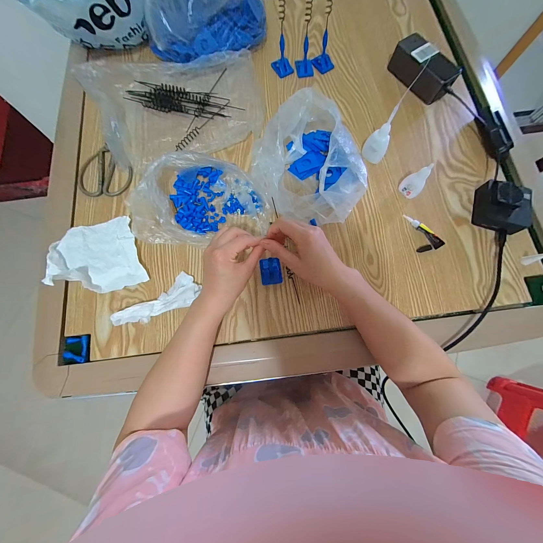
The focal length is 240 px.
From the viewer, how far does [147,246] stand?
417 mm

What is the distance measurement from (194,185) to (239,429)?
1.351 feet

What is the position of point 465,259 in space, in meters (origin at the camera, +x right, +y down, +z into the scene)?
(0.337, -0.020, 0.416)

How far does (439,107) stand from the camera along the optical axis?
49.4 centimetres

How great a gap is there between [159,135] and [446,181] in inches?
22.22

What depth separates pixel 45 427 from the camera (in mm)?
1270

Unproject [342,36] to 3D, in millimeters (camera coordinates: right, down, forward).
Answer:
(160, -532, 544)

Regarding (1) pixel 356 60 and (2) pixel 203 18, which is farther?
(1) pixel 356 60

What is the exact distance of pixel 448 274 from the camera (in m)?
0.41

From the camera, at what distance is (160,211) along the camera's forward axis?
0.39 meters

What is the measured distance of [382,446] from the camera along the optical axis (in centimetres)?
27.8

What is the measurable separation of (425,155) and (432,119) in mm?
88

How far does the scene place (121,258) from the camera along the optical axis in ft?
1.34

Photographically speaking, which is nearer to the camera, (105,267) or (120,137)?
(105,267)

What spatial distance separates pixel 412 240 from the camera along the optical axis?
1.387 feet

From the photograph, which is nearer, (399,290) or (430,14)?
(399,290)

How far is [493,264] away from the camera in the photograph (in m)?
0.41

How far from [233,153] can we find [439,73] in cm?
42.2

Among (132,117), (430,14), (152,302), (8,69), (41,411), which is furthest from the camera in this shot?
(41,411)

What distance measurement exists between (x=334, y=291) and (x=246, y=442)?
226 mm

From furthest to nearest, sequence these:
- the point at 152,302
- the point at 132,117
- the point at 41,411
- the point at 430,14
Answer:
the point at 41,411 → the point at 430,14 → the point at 132,117 → the point at 152,302

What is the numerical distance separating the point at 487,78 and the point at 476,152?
0.21 meters

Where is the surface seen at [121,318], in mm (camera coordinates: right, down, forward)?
(-230, 72, 368)
